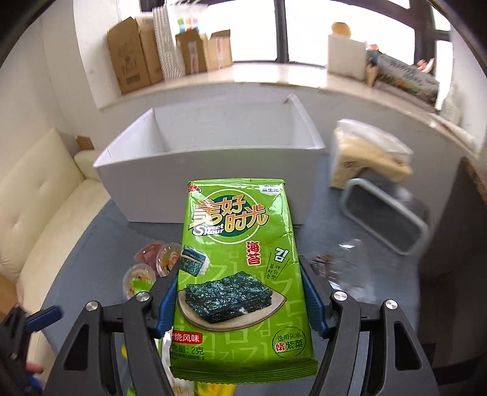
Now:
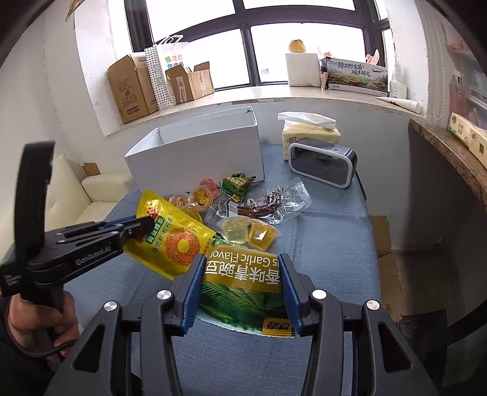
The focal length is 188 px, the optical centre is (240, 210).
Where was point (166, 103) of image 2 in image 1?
[174, 72]
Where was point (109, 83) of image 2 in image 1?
[108, 47]
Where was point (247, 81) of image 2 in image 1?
[274, 57]
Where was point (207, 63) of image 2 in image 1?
[228, 31]
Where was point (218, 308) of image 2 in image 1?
moved
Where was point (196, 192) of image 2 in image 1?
hidden
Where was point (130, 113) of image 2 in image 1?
[129, 82]
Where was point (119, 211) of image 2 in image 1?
[96, 232]
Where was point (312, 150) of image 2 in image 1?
[383, 199]
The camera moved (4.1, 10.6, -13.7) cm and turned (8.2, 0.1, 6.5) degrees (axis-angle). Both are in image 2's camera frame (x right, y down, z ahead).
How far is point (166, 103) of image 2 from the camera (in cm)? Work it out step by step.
Match in image 1: (174, 72)
Lens distortion: too large to triangulate
Depth by eye: about 84.1 cm
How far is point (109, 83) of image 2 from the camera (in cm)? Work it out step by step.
Match in image 1: (108, 47)
Lens distortion: too large to triangulate
Depth by eye: about 69.1 cm
